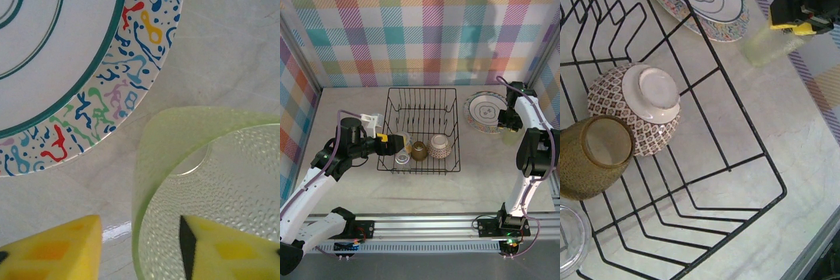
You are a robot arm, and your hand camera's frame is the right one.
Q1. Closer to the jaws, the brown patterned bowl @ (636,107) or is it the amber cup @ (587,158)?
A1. The amber cup

